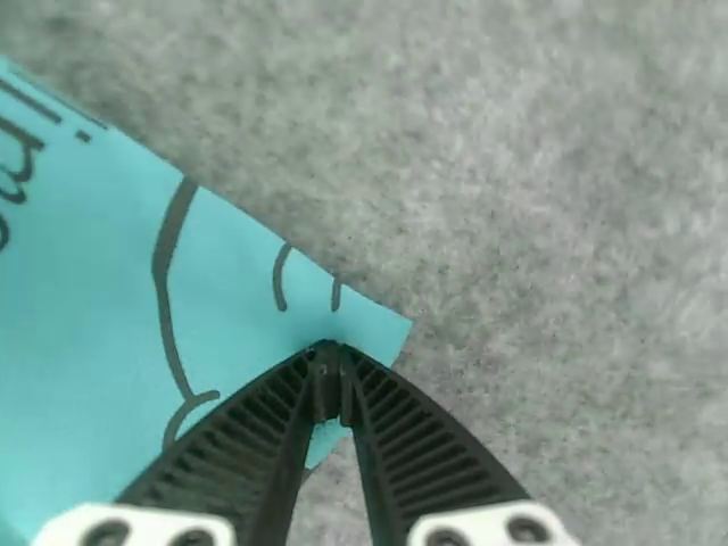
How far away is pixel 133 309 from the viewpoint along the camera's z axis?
116 mm

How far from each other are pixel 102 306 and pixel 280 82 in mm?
64

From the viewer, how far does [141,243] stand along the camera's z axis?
113mm

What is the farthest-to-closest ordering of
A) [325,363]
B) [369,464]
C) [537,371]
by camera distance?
[537,371] → [325,363] → [369,464]

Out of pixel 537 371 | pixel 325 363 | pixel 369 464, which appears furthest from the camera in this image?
pixel 537 371

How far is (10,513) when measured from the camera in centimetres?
12.1

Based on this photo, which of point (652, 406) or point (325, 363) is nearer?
point (325, 363)

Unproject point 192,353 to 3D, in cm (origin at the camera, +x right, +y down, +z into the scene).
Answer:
(-4.3, 1.9, 12.0)

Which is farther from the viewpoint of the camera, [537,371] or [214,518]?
[537,371]

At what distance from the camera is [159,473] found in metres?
0.080

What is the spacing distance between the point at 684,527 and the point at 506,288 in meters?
0.095

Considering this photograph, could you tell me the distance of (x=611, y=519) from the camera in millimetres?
149

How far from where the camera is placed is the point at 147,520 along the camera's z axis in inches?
2.65

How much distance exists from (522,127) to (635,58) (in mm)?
32

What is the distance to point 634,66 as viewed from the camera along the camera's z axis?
12.6 cm

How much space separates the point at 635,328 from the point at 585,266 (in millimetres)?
23

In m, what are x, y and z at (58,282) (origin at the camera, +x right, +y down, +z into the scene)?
(-0.069, 0.002, 0.112)

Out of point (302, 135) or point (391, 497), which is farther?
point (302, 135)

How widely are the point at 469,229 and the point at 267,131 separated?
0.177ft

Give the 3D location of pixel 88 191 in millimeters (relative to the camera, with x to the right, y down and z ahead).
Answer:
(-60, -17, 109)

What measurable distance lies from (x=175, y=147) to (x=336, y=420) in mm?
76

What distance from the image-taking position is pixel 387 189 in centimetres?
12.5

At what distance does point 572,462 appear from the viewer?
144 millimetres
